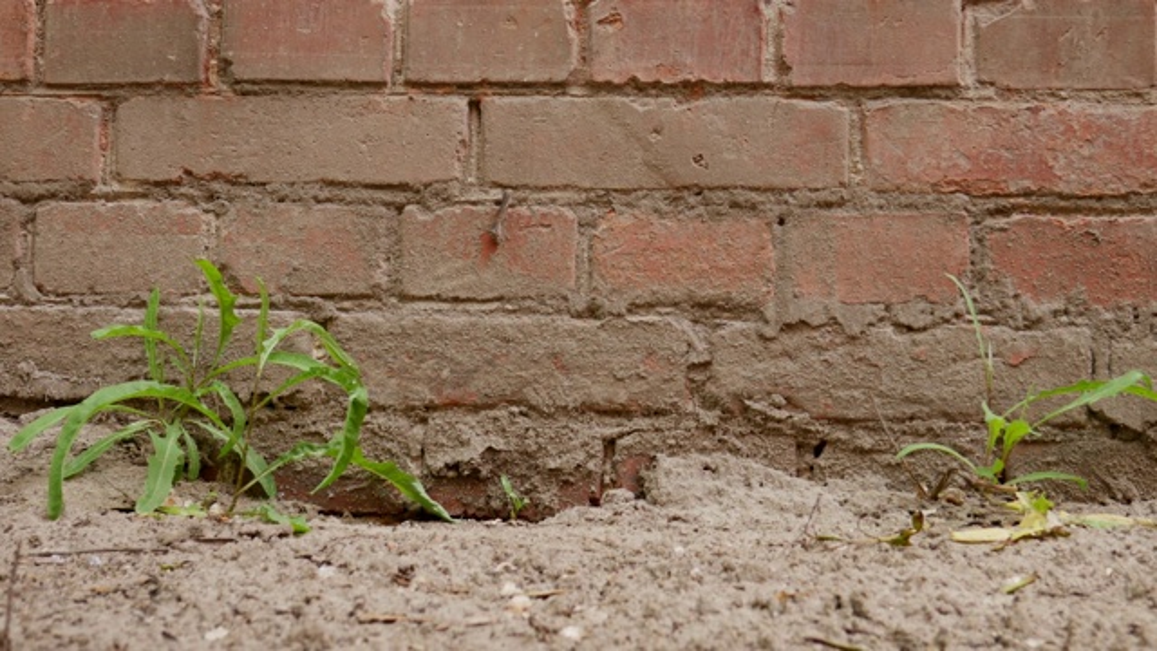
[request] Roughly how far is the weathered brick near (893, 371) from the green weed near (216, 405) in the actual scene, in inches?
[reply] 17.4
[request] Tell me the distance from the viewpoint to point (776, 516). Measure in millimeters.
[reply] 948
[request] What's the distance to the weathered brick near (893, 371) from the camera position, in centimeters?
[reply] 99.4
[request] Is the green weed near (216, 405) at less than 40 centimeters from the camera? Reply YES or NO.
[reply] NO
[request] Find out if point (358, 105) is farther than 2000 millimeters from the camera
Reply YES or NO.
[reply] NO
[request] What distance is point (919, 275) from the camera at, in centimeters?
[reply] 99.8
